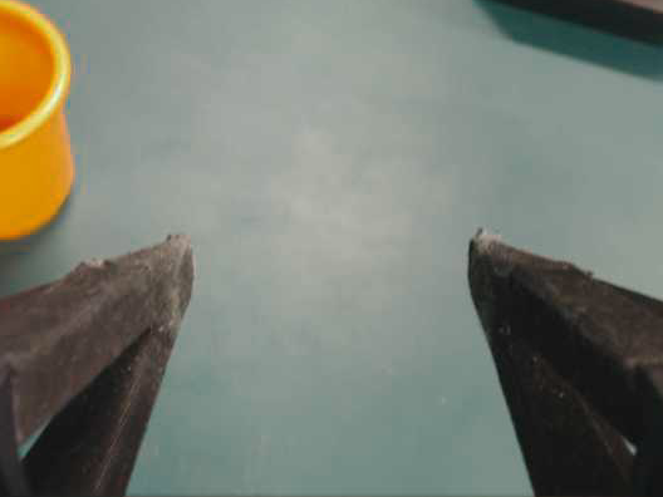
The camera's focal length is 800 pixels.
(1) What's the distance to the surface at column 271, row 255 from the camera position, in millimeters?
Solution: approximately 285mm
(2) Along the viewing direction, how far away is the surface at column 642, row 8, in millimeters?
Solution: approximately 341mm
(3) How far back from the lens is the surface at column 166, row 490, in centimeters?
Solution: approximately 24.1cm
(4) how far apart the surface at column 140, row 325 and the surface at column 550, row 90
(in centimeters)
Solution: approximately 25.7cm
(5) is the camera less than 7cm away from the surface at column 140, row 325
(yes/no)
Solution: no
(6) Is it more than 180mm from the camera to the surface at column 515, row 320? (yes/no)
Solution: no
